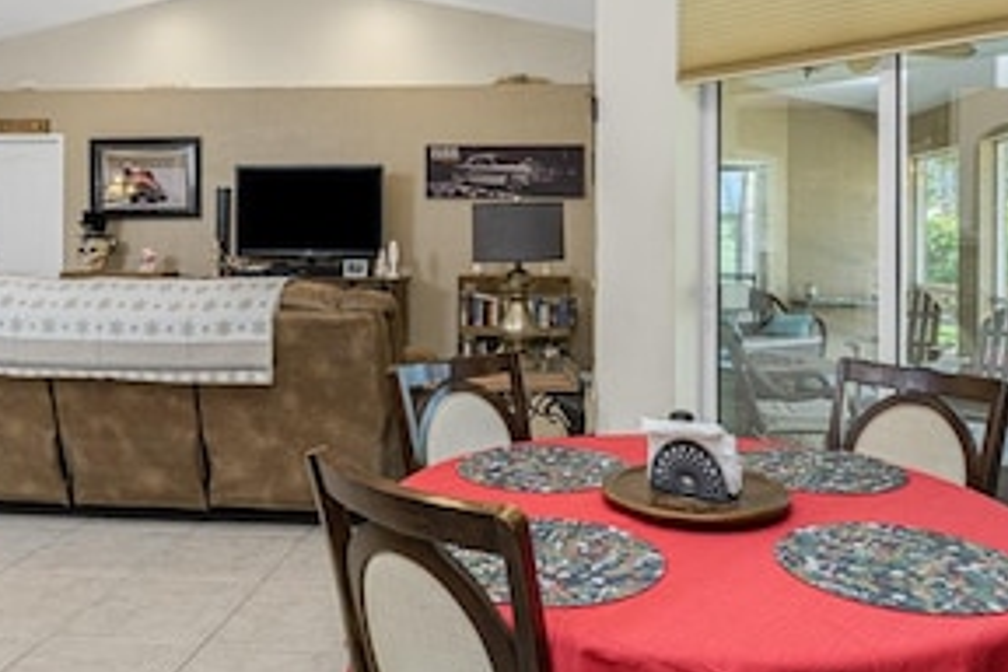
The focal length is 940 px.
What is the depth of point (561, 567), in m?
1.445
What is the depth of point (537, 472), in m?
2.039
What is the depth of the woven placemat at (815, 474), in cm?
201.6
